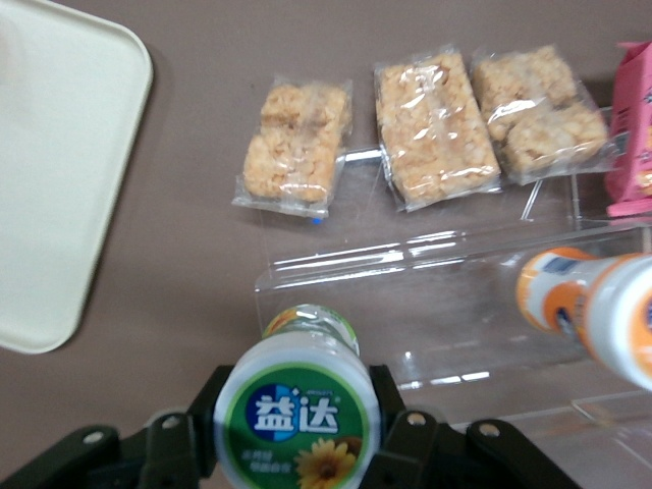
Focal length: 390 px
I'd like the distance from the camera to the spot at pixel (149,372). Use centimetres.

32.0 cm.

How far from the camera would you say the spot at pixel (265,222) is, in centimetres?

31.7 cm.

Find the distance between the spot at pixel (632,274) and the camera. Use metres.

0.153 m.

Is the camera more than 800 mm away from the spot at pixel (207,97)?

Nope.

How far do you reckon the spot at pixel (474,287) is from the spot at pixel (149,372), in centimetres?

27.4 cm.

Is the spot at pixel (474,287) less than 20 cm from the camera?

Nope.

